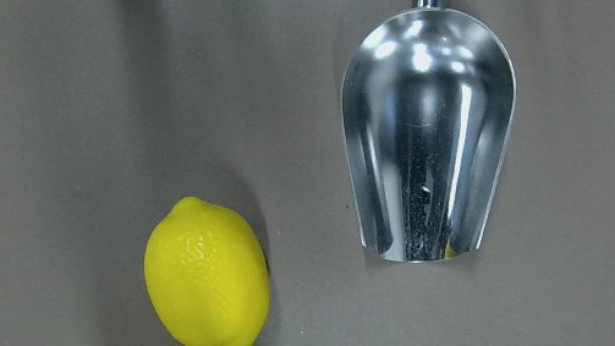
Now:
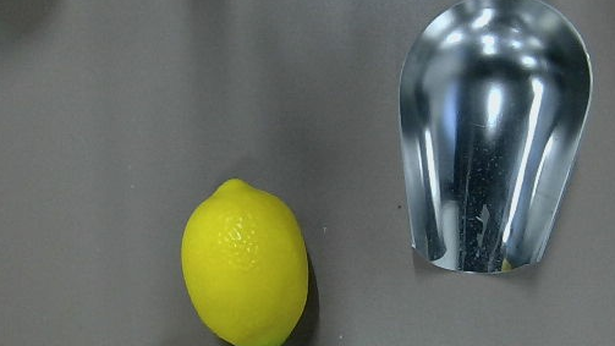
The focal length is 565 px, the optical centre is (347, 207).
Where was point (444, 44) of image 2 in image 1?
[380, 54]
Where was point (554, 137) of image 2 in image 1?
[484, 135]
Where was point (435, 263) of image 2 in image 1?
[384, 256]
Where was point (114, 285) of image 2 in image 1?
[74, 305]
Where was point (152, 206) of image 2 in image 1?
[105, 224]
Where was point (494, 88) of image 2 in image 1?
[428, 92]
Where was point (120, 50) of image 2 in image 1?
[54, 70]
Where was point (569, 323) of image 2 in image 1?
[505, 299]
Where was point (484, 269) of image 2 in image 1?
[429, 258]
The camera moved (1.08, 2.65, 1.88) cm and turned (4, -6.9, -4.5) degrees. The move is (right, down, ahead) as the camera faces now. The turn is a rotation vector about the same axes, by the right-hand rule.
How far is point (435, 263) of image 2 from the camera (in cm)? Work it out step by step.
Match in image 1: (384, 256)
Lens distortion: small
Without the rotation = (384, 256) rotated by (-4, 6.9, 4.5) degrees = (448, 303)
Parallax in y = 303 - 263 = 40 px
Pixels from centre = 303 - 207 = 96 px
Depth = (focal length * move down - pixels from centre * move ahead) / parallax = (565 * 2.65 - 96 * 1.88) / 40 = (1497.25 - 180.48) / 40 = 1316.77 / 40 = 32.9 cm
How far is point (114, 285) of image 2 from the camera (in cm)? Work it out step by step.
Match in image 1: (74, 305)
Lens distortion: small
Without the rotation = (74, 305) rotated by (-4, 6.9, 4.5) degrees = (143, 322)
Parallax in y = 322 - 285 = 37 px
Pixels from centre = 322 - 207 = 115 px
Depth = (focal length * move down - pixels from centre * move ahead) / parallax = (565 * 2.65 - 115 * 1.88) / 37 = (1497.25 - 216.2) / 37 = 1281.05 / 37 = 34.6 cm
